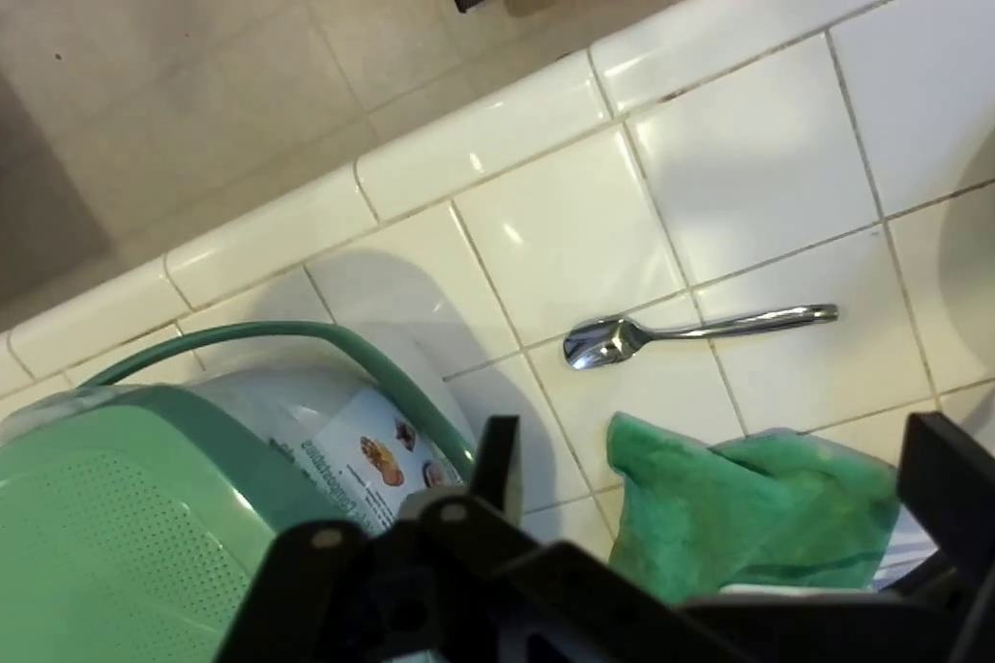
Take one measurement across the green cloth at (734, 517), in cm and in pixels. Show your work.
Physical size ≈ 17.0 cm
Endpoints: (624, 506), (889, 534)
Size in pixels = √((889 − 624)² + (534 − 506)²) = 266 px
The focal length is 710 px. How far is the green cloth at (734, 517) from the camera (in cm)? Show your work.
Depth = focal length × physical size ÷ size in pixels = 710 × 17.0 ÷ 266 = 45.4 cm
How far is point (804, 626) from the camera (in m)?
0.091
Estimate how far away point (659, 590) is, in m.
0.485
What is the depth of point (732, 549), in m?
0.468
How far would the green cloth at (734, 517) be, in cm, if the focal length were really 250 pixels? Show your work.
Depth = focal length × physical size ÷ size in pixels = 250 × 17.0 ÷ 266 = 16.0 cm
